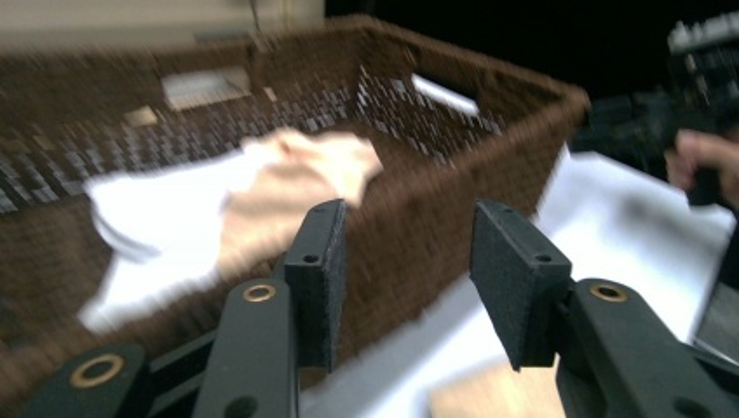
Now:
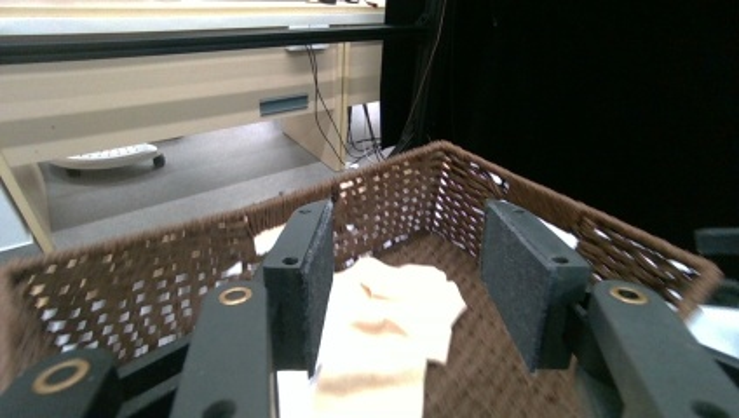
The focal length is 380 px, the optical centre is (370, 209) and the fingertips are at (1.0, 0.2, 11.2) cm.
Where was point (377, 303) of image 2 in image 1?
[295, 156]
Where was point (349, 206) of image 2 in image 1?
[267, 68]
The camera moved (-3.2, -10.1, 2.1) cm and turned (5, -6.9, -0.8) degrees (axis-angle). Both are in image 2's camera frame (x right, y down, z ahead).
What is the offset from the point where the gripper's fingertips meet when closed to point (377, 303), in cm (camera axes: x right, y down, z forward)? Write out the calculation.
Same point in image 1: (295, 156)
Lens distortion: small
With the camera's turn undone = (295, 156) rotated by (-5, 6.9, 0.8) degrees = (343, 189)
Disparity in y = 189 - 303 = -114 px
Pixels from centre = 189 - 209 = -20 px
Depth = (focal length * move down - pixels from centre * move ahead) / disparity = (380 * (-10.1) - (-20) * 2.1) / (-114) = (-3838 - (-42)) / (-114) = -3796 / (-114) = 33.3 cm
Right of the camera = (x - centre x) * depth / focal length = (377 - 370) * 33.3 / 380 = 0.6 cm
Down from the camera = (y - centre y) * depth / focal length = (303 - 209) * 33.3 / 380 = 8.2 cm
Offset = (right, down, depth) - fingertips = (0.6, 8.2, 33.3) - (1.0, 0.2, 11.2) = (-0.4, 8.0, 22.1) cm
Would closing now pinch that exact spot? no
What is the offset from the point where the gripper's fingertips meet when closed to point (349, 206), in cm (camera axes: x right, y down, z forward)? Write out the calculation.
Same point in image 1: (267, 68)
Lens distortion: small
With the camera's turn undone = (267, 68) rotated by (-5, 6.9, 0.8) degrees = (319, 107)
Disparity in y = 107 - 206 = -99 px
Pixels from centre = 107 - 209 = -102 px
Depth = (focal length * move down - pixels from centre * move ahead) / disparity = (380 * (-10.1) - (-102) * 2.1) / (-99) = (-3838 - (-214.2)) / (-99) = -3623.8 / (-99) = 36.6 cm
Right of the camera = (x - centre x) * depth / focal length = (349 - 370) * 36.6 / 380 = -2.0 cm
Down from the camera = (y - centre y) * depth / focal length = (206 - 209) * 36.6 / 380 = -0.3 cm
Offset = (right, down, depth) - fingertips = (-2.0, -0.3, 36.6) - (1.0, 0.2, 11.2) = (-3.0, -0.5, 25.4) cm
Would closing now pinch that exact spot? no
